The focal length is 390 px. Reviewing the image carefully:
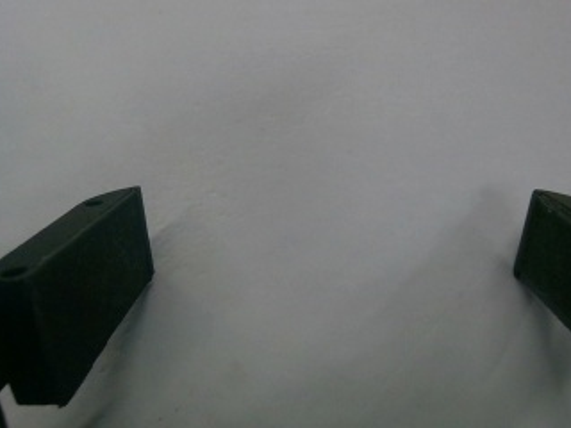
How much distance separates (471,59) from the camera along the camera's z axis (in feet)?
0.423

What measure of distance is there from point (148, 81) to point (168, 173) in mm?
36

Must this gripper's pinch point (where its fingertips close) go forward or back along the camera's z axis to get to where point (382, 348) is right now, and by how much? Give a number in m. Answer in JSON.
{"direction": "back", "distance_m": 0.021}

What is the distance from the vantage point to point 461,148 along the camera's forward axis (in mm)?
114

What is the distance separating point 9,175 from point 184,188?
5.0cm

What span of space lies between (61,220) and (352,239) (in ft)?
0.218

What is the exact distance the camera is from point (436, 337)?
9.2 centimetres

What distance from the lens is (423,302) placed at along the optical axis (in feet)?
0.313

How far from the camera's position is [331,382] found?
0.289 ft

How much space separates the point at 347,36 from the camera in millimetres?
133

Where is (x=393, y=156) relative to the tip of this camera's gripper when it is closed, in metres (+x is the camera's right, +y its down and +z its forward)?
(0.015, -0.024, 0.002)

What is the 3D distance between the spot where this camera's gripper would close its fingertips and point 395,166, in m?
0.026

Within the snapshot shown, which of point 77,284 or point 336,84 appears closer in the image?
point 77,284

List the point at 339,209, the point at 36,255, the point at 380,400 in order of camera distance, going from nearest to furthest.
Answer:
the point at 36,255
the point at 380,400
the point at 339,209

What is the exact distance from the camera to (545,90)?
12.4cm

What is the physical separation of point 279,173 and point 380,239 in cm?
3.4

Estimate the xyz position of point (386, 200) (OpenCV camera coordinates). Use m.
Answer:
(0.029, -0.004, 0.108)

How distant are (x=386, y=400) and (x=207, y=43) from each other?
0.121 m

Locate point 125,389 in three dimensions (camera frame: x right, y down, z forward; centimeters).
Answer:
(-3.6, 3.9, 8.8)

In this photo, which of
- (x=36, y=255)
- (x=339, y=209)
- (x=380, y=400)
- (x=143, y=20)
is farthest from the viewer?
(x=143, y=20)

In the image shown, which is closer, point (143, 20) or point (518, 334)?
point (518, 334)

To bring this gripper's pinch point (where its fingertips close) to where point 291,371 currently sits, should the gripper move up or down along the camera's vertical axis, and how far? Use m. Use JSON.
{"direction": "down", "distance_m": 0.030}

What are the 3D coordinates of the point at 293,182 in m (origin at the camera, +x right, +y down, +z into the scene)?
(0.002, -0.009, 0.110)

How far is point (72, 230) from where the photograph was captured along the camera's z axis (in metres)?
0.068

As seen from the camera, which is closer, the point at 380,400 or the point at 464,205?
the point at 380,400

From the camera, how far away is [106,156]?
11.5 cm
